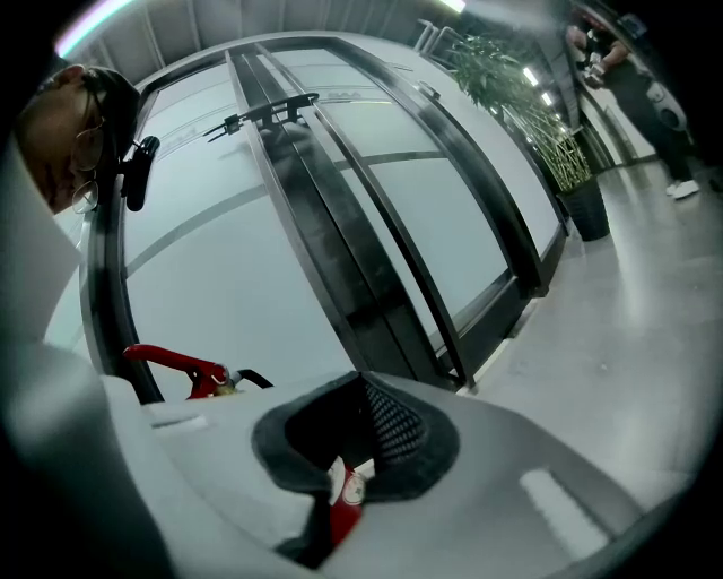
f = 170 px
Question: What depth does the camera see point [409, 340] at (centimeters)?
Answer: 46.9

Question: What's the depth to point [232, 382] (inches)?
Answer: 5.8

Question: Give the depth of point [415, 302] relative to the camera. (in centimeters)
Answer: 49.4

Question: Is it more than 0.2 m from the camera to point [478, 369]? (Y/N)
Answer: Y

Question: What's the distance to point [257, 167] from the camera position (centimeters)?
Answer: 43.2

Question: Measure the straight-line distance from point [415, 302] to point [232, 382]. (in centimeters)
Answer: 46.3

